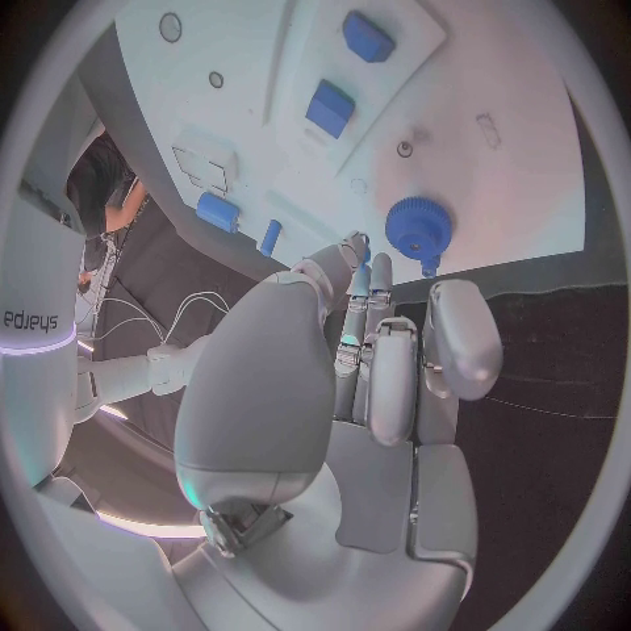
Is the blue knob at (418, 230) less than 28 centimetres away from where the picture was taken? Yes.
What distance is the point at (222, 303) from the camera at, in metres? 1.083
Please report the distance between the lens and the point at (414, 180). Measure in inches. 4.3
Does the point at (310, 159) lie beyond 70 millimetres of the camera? Yes.
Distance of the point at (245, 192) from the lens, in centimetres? 19.3
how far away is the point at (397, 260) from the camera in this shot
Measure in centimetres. 21.2
